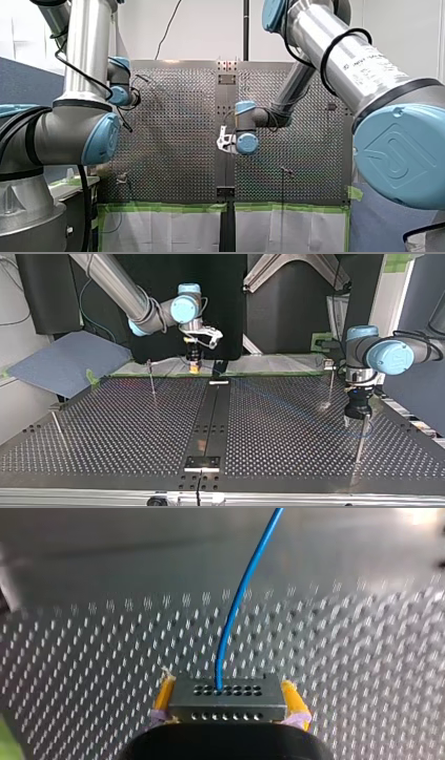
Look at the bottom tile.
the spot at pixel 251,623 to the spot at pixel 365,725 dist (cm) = 16.8
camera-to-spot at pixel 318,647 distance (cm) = 30.8
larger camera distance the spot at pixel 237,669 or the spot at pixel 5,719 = spot at pixel 5,719
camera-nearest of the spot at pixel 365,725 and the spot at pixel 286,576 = spot at pixel 286,576
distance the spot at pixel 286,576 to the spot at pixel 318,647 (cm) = 7.7
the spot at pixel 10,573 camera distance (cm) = 32.0
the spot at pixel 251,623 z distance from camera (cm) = 30.6
